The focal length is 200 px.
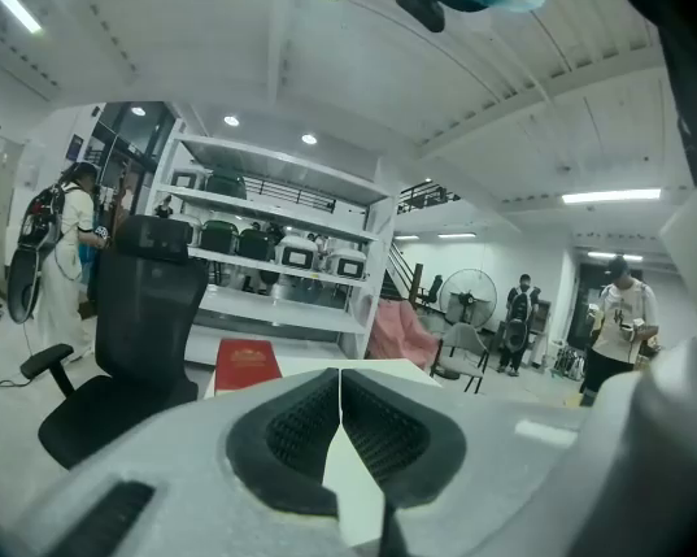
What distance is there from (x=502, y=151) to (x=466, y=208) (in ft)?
8.623

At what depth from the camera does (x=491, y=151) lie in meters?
1.926

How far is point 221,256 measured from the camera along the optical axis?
1.280 metres

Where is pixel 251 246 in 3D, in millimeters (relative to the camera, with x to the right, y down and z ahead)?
(-812, -270, 1522)

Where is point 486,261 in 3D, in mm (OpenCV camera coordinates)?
(3565, -420, 4532)

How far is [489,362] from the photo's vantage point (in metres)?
3.223

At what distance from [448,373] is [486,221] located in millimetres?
3772

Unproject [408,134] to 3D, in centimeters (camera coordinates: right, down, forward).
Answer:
(78.1, -184.2, 213.2)

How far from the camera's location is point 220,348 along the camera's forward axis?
1.749 feet

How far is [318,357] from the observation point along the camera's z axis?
192.4 cm

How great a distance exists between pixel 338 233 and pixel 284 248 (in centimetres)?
52.3

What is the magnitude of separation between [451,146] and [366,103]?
108.6 centimetres

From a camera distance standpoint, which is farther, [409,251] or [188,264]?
[409,251]

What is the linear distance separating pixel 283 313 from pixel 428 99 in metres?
2.531

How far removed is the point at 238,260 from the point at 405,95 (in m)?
2.231

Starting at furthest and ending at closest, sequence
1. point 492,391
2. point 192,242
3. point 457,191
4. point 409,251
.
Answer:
point 409,251, point 457,191, point 492,391, point 192,242

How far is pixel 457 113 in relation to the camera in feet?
5.090

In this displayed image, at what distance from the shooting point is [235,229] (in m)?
1.443

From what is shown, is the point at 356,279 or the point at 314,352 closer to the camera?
the point at 356,279

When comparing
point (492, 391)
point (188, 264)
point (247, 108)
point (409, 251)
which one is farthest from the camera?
point (409, 251)

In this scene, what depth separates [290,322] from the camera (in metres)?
1.537

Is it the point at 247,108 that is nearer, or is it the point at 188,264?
the point at 188,264

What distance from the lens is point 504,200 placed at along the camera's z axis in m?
3.034
